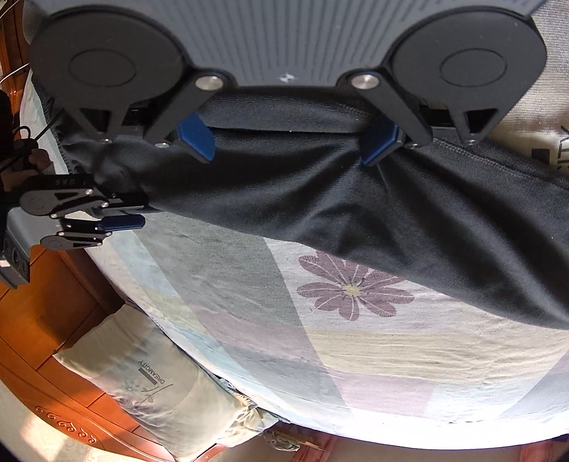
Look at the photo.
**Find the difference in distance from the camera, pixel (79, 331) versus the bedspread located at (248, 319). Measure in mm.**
269

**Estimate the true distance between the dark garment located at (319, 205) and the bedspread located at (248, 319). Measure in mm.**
249

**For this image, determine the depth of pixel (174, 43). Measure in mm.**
45

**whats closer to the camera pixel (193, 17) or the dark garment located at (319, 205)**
pixel (193, 17)

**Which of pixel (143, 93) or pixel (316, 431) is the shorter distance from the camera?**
pixel (143, 93)

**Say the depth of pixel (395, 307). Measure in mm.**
223

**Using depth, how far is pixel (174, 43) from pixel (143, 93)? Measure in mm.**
21

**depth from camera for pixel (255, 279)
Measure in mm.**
283

